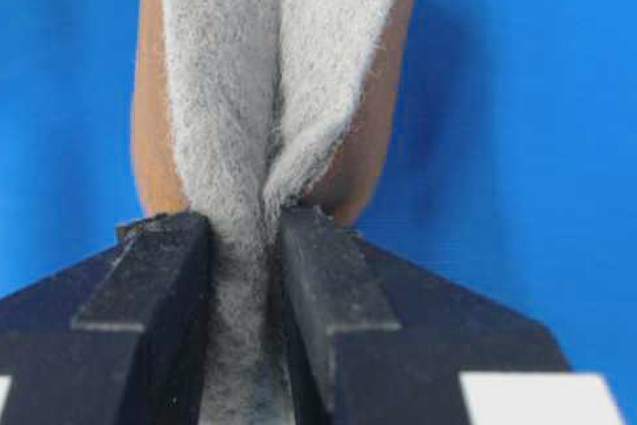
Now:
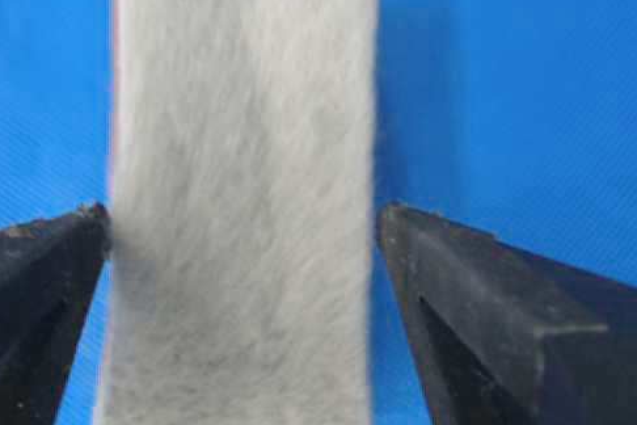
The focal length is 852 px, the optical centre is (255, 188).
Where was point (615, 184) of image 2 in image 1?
out of view
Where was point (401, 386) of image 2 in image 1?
out of view
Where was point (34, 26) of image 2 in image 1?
out of view
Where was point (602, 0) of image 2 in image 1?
out of view
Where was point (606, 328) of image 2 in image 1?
on the gripper
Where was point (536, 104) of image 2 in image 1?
out of view
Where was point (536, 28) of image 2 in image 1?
out of view
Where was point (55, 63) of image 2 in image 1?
out of view
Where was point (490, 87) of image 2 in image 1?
out of view
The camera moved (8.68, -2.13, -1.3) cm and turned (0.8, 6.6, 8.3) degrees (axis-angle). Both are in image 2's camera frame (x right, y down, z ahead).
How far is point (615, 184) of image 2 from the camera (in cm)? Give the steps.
In image 1: out of view, so can't triangulate
Depth: about 20.7 cm
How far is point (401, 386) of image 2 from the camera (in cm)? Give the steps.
In image 1: out of view, so can't triangulate
Depth: about 20.1 cm
